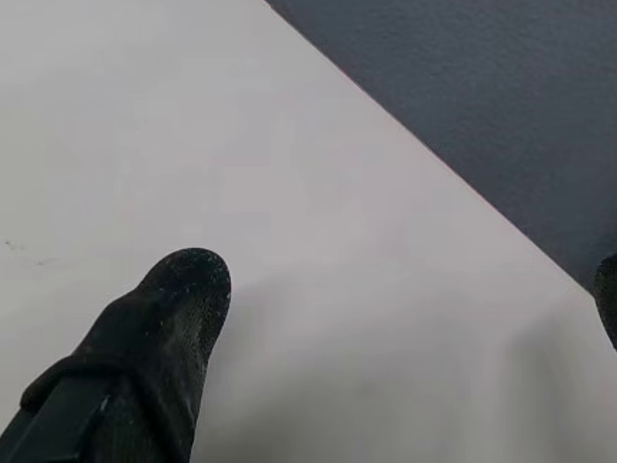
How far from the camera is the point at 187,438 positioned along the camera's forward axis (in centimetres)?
7.9

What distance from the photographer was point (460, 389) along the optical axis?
12.3 cm

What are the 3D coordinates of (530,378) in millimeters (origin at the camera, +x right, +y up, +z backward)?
(52, -34, -127)

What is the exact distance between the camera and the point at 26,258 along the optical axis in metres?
0.128

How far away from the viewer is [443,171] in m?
0.189

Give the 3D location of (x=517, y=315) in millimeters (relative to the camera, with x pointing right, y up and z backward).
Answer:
(54, -22, -142)

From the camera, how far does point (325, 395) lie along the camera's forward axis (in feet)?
0.379

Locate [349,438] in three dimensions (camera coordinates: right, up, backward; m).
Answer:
(0.008, -0.041, -0.110)

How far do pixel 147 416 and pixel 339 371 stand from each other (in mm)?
57

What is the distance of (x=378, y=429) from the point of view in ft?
0.370

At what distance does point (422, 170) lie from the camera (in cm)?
18.5

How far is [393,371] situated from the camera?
0.124 m

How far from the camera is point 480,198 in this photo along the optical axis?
0.181 metres
